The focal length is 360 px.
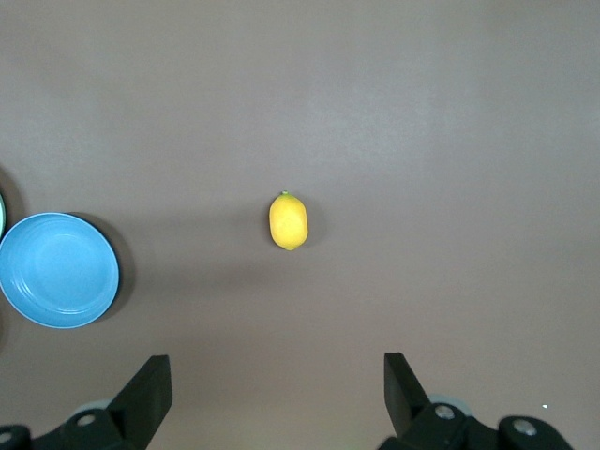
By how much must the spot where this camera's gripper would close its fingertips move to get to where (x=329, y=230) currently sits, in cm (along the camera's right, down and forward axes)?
(5.7, -5.4, 44.9)

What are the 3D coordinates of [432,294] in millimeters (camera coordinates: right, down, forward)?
(228, 119, 632)

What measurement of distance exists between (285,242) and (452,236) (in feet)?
0.94

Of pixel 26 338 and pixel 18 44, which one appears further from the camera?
pixel 26 338

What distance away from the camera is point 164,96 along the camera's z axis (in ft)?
1.89

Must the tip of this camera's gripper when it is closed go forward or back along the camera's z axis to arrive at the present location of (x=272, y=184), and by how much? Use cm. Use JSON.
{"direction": "forward", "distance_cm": 43.6}

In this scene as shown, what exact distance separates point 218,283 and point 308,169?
24.8 cm

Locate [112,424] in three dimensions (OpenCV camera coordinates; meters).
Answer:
(-0.054, 0.056, 0.102)

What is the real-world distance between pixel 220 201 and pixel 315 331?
280 mm

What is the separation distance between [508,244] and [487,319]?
13.9cm

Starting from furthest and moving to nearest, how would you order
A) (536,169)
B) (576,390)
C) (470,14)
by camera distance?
1. (576,390)
2. (536,169)
3. (470,14)

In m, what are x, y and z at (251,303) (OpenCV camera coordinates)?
(-0.088, 0.134, 0.632)

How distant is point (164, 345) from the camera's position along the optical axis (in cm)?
64.2

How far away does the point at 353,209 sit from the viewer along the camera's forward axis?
608 millimetres

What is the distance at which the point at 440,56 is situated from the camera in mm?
570

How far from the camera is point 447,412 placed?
10.3 cm

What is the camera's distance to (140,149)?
588 millimetres

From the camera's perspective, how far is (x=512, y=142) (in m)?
0.59

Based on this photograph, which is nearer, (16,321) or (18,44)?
(18,44)

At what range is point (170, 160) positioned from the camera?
0.59 metres

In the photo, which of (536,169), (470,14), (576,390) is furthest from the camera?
(576,390)

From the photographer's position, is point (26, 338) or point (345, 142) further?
point (26, 338)

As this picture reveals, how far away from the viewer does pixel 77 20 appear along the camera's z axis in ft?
1.83

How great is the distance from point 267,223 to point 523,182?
43.4 centimetres

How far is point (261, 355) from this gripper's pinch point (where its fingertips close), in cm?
51.7

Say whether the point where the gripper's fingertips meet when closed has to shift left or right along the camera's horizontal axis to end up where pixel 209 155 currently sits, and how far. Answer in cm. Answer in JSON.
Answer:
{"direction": "left", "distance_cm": 14.0}

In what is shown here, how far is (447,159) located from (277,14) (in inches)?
13.98
